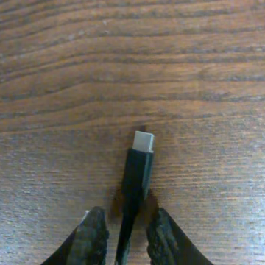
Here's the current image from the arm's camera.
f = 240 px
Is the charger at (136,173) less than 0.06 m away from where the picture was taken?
no
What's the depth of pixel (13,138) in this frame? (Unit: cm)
10.6 cm
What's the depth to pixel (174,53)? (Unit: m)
0.090 m
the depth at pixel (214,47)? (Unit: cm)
8.7 cm
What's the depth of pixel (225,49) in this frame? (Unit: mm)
87 mm
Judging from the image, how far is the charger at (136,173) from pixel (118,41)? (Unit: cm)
5.2 cm
